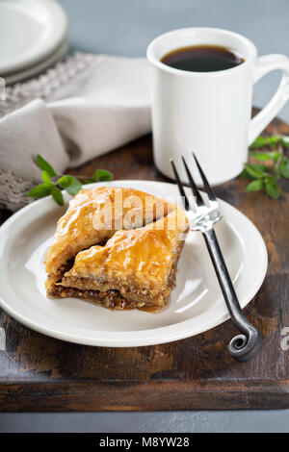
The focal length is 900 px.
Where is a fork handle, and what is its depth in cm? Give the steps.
Pixel: (247, 329)
Opposite edges: (208, 230), (250, 359)
Size in pixels = √((250 − 208)² + (359 − 230)²) = 136 px
True size ≈ 8.6 cm
Distance from the camera = focal length × true size / size in pixels = 900 × 8.6 / 136 = 56.9 cm
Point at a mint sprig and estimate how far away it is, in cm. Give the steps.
Pixel: (62, 182)
Opposite edges: (27, 193), (112, 178)
Size in pixels = √((112 − 27)² + (193 − 178)²) = 86 px
True size ≈ 6.6 cm
Distance from the camera = focal length × true size / size in pixels = 900 × 6.6 / 86 = 69.1 cm
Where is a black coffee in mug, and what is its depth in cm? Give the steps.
Pixel: (201, 59)
Opposite edges: (161, 59), (243, 59)
Size in pixels = 243 − 161 = 82 px
True size ≈ 6.5 cm
Distance from the camera = focal length × true size / size in pixels = 900 × 6.5 / 82 = 71.3 cm
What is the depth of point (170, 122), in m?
0.708
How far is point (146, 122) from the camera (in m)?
0.782
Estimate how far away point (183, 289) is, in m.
0.623
